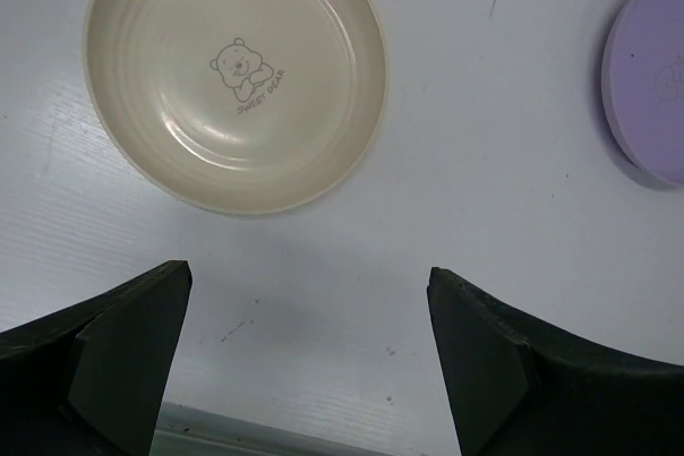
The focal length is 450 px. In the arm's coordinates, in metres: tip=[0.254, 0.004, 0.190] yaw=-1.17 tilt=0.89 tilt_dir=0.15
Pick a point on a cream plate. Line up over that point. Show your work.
Cream plate: pixel (233, 74)
Spot straight below the gripper: (244, 240)
Error right in the image ≈ -0.008 m
Error up in the image ≈ 0.117 m
Image right, in the arm's axes = (cos(yaw), sin(yaw)) = (cos(-1.17), sin(-1.17)) = (0.390, -0.921)
Image up, in the arm's axes = (-sin(yaw), cos(yaw)) = (0.921, 0.390)
Move = error right * image right + error up * image up = -0.008 * (0.390, -0.921) + 0.117 * (0.921, 0.390) = (0.105, 0.053) m
Target = tip + move = (0.254, 0.004) + (0.105, 0.053) = (0.359, 0.057) m
Length of the move = sqrt(0.105^2 + 0.053^2) = 0.118 m
Lined up to begin with (within 0.02 m)? 0.118 >= 0.02, so no
